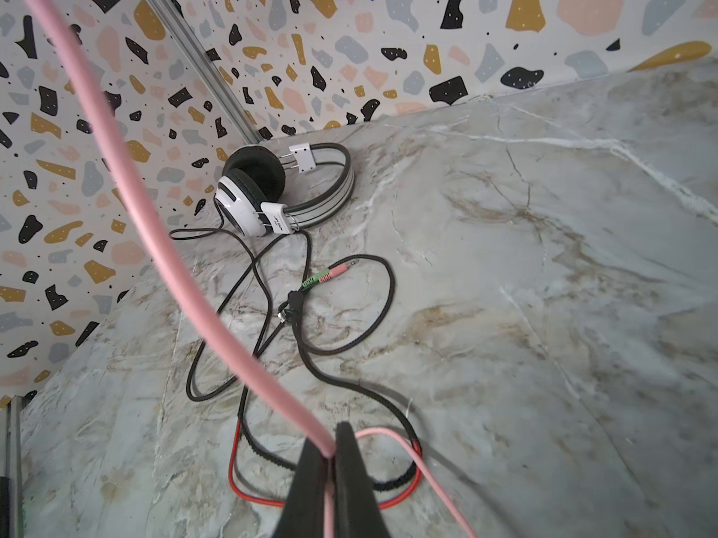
Need depth of the point at (141, 104) from the camera.
around 60.6 cm
please estimate depth for the point at (75, 397)
around 42.6 cm
Check: the point at (531, 251) nearer than 10 cm to camera? True or false?
false
The point at (501, 152) is how far from the camera?
around 35.4 cm
camera to the point at (397, 467) distance pls
around 20.8 cm
How far is the point at (403, 157) from where the picture was taken?
around 43.2 cm
What is the true 3D distance from the point at (501, 152) to the point at (403, 157)?
around 12.7 cm
Estimate the distance between the camera and the point at (134, 494).
around 27.8 cm
